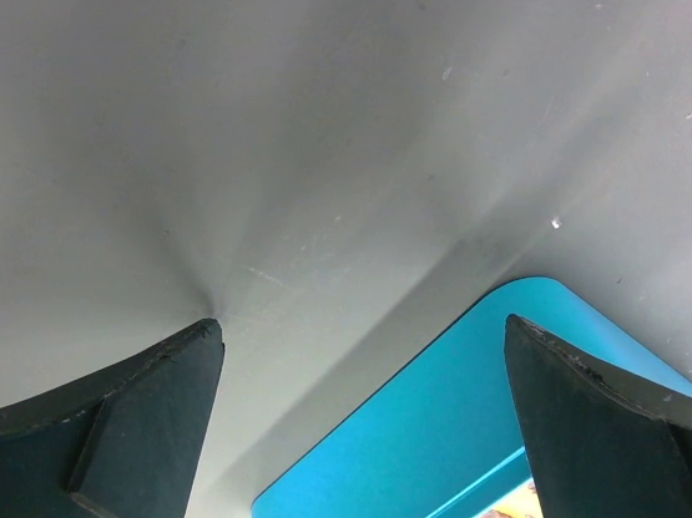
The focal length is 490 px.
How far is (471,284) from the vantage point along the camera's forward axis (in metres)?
0.17

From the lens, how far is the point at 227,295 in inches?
5.84

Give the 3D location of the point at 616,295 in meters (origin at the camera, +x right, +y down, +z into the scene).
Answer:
(0.107, 0.015, 0.189)

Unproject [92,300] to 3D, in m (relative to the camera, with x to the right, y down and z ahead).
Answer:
(-0.072, 0.012, 0.139)

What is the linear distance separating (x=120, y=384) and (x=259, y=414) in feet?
0.33

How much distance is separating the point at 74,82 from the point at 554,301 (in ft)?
0.48

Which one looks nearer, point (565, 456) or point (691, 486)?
point (691, 486)

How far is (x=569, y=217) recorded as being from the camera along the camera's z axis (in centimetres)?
15.8

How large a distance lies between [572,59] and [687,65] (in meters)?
0.04

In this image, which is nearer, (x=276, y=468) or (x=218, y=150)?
(x=218, y=150)

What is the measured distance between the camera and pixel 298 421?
19.4cm

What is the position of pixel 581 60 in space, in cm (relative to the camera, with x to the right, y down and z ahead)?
(6.2, -5.2, 12.6)

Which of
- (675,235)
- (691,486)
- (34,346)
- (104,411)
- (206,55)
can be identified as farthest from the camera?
(675,235)

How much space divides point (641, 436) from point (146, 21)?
0.12 meters

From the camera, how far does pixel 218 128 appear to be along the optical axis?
11.7 cm

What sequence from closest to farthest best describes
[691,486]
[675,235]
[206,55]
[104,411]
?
[691,486]
[104,411]
[206,55]
[675,235]

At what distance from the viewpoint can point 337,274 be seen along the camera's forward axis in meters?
0.15

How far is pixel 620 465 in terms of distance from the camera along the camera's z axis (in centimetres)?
7.9

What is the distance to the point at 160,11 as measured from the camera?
10.1 cm

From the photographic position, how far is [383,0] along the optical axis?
0.11 m

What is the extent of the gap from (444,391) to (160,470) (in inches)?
3.75

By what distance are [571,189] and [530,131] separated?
2.9 cm

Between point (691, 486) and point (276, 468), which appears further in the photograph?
point (276, 468)
